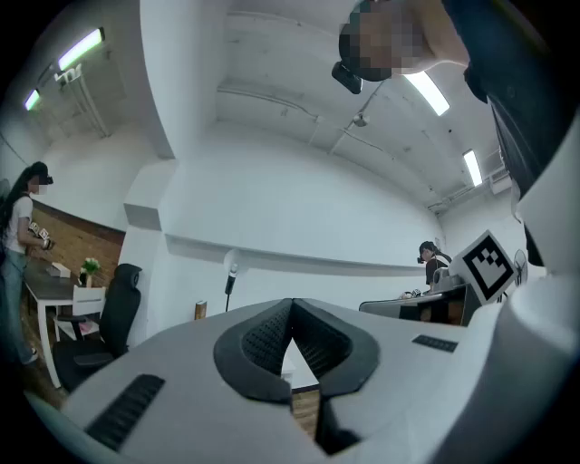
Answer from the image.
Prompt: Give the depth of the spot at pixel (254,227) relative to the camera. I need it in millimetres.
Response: 1180 millimetres.

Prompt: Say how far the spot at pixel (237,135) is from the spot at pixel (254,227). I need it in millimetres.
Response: 1240 millimetres.

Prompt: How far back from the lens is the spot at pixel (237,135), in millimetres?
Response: 1446 millimetres.

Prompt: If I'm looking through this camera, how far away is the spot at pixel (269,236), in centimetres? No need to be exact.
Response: 120 centimetres.

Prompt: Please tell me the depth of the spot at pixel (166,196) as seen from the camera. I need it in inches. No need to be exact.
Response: 34 inches.

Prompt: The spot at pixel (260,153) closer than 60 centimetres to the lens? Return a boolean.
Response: False

